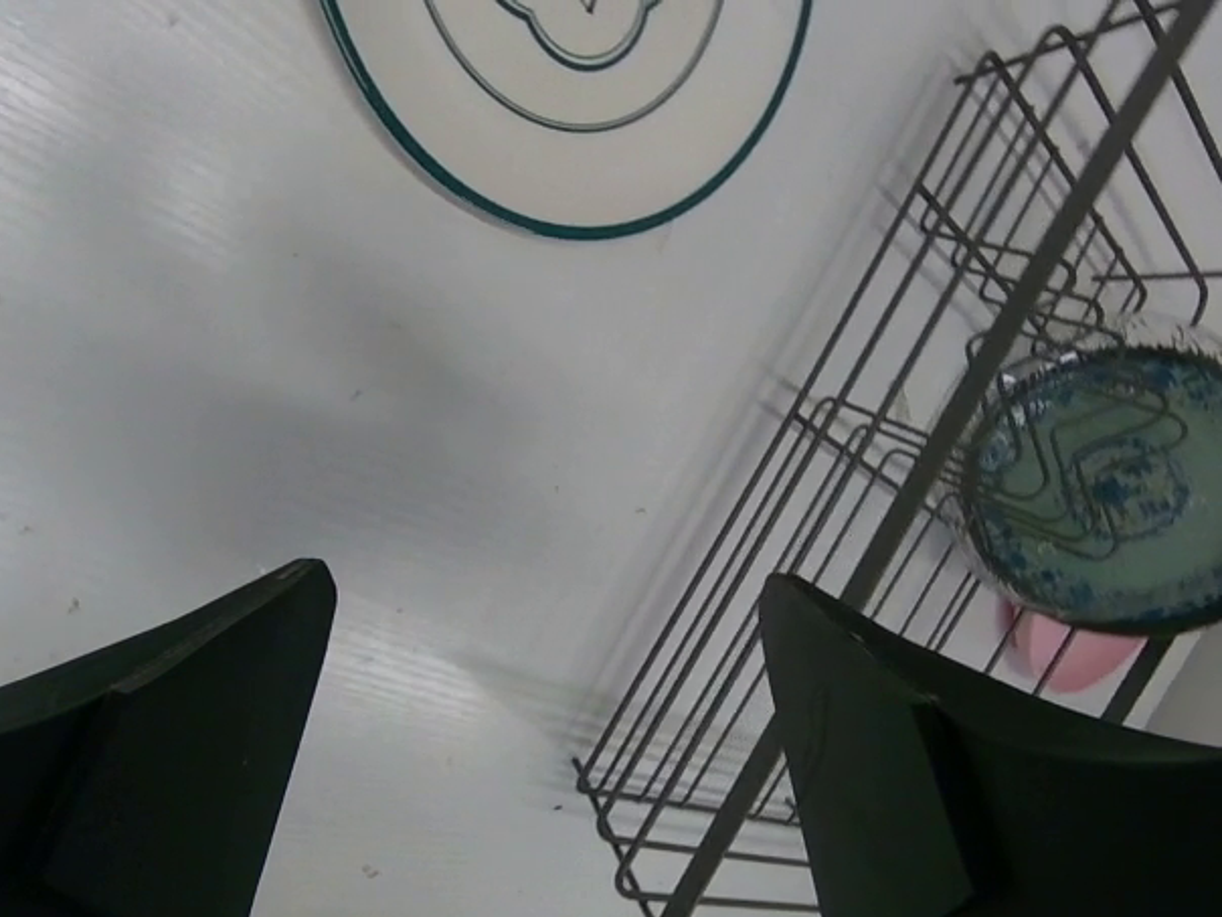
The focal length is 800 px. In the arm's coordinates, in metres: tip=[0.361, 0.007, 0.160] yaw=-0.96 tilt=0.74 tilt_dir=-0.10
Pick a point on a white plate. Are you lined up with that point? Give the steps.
White plate: pixel (581, 120)
Going straight down, the gripper lands at: (340, 415)
Error right in the image ≈ 0.090 m
Error up in the image ≈ 0.094 m
Image right, in the arm's axes = (cos(yaw), sin(yaw)) = (cos(-0.96), sin(-0.96)) = (0.574, -0.819)
Image up, in the arm's axes = (-sin(yaw), cos(yaw)) = (0.819, 0.574)
Move = error right · image right + error up · image up = 0.090 · (0.574, -0.819) + 0.094 · (0.819, 0.574) = (0.129, -0.020) m
Goal = tip + move = (0.361, 0.007) + (0.129, -0.020) = (0.490, -0.013) m
Length of the move = √(0.129² + (-0.020)²) = 0.131 m
Lined up (within 0.02 m)? 0.131 ≥ 0.02, so no
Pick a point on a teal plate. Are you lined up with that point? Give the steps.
Teal plate: pixel (1093, 464)
Going straight down, the gripper lands at: (340, 415)
Error right in the image ≈ 0.365 m
Error up in the image ≈ -0.058 m
Image right, in the arm's axes = (cos(yaw), sin(yaw)) = (cos(-0.96), sin(-0.96)) = (0.574, -0.819)
Image up, in the arm's axes = (-sin(yaw), cos(yaw)) = (0.819, 0.574)
Move = error right · image right + error up · image up = 0.365 · (0.574, -0.819) + (-0.058) · (0.819, 0.574) = (0.162, -0.332) m
Goal = tip + move = (0.361, 0.007) + (0.162, -0.332) = (0.523, -0.325) m
Length of the move = √(0.162² + (-0.332)²) = 0.369 m
Lined up (within 0.02 m)? 0.369 ≥ 0.02, so no
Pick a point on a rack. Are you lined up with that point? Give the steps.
Rack: pixel (868, 430)
Going straight down, the gripper lands at: (340, 415)
Error right in the image ≈ 0.235 m
Error up in the image ≈ -0.032 m
Image right, in the arm's axes = (cos(yaw), sin(yaw)) = (cos(-0.96), sin(-0.96)) = (0.574, -0.819)
Image up, in the arm's axes = (-sin(yaw), cos(yaw)) = (0.819, 0.574)
Move = error right · image right + error up · image up = 0.235 · (0.574, -0.819) + (-0.032) · (0.819, 0.574) = (0.109, -0.211) m
Goal = tip + move = (0.361, 0.007) + (0.109, -0.211) = (0.470, -0.204) m
Length of the move = √(0.109² + (-0.211)²) = 0.237 m
Lined up (within 0.02 m)? 0.237 ≥ 0.02, so no
